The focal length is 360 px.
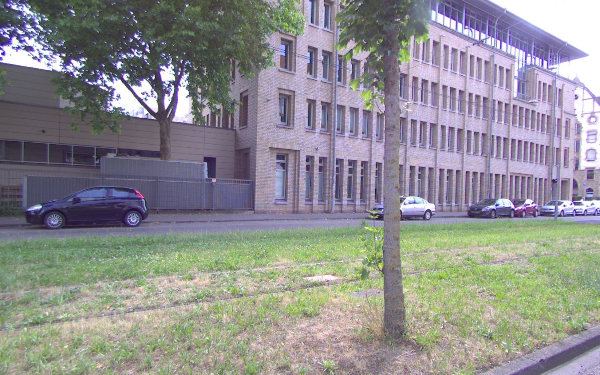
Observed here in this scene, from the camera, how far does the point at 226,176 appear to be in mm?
20150

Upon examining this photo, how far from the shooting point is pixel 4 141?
20.2m

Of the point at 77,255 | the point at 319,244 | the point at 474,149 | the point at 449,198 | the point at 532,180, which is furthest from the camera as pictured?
the point at 532,180

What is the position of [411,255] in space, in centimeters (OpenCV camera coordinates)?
(248, 146, 808)

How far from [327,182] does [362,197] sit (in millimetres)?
3682

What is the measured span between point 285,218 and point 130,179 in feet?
26.0

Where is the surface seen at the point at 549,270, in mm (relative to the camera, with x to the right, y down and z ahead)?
(4774, 1537, 7072)

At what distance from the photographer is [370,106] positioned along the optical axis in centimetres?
345

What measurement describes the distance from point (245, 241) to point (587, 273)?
23.6 ft

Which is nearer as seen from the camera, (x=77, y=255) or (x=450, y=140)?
(x=77, y=255)

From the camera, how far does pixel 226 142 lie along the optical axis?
23434 millimetres

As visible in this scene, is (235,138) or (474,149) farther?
(474,149)

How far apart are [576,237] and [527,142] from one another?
31278 millimetres

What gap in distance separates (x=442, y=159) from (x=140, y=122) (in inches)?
945

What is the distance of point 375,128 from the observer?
27.4 metres

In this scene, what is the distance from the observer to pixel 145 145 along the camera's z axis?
811 inches

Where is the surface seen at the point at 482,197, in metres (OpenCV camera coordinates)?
(14.36, 0.78, 28.95)

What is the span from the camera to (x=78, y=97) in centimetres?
1284

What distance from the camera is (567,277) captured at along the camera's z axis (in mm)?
6505

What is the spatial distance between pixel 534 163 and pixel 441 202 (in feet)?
54.9

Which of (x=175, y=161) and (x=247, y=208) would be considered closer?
(x=175, y=161)

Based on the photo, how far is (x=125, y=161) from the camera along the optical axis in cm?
1733

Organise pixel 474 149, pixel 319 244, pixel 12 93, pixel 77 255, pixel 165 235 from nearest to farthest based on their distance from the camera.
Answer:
pixel 77 255, pixel 319 244, pixel 165 235, pixel 12 93, pixel 474 149
